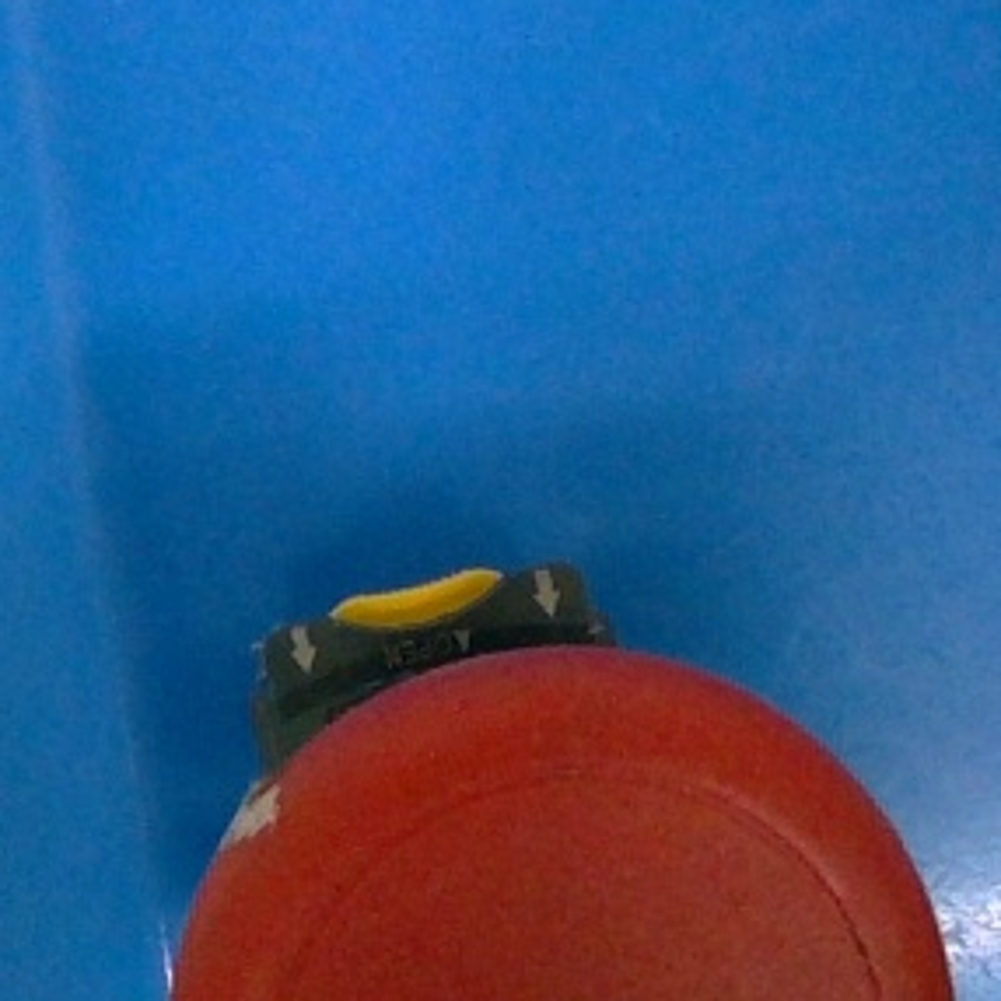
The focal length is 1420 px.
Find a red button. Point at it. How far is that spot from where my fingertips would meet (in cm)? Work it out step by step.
Where the fingertips would meet: pixel (546, 806), depth ≈ 10.0 cm
Red button: pixel (561, 974), depth ≈ 7.4 cm
Forward = object depth - fingertip depth = 7.4 - 10.0 = -2.6 cm
Right of the fingertips ≈ -0.1 cm
Down from the fingertips ≈ 0.3 cm
Total distance = sqrt(forward^2 + right^2 + down^2) = sqrt((-2.6)^2 + (-0.1)^2 + 0.3^2) = 2.6 cm
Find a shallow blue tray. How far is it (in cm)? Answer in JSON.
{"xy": [666, 131], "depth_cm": 14.2}
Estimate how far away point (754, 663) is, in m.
0.138
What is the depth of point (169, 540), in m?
0.136
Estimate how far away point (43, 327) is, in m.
0.133
